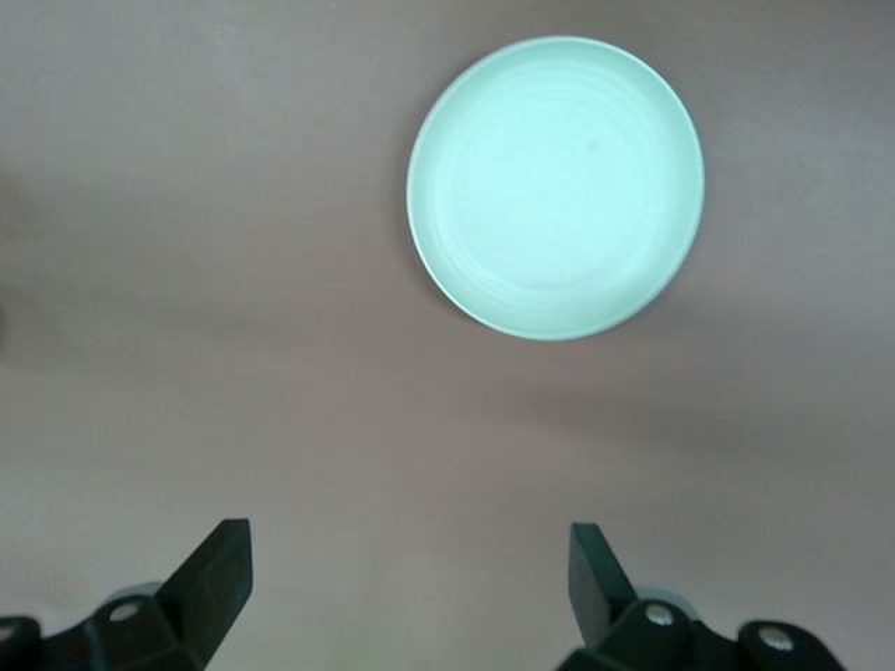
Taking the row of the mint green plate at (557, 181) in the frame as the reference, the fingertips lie below it.
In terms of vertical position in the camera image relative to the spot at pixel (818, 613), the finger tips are further up.
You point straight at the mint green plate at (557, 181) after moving 9.8 cm to the right and 15.3 cm up.
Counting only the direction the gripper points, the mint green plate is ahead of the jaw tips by 28.6 cm.
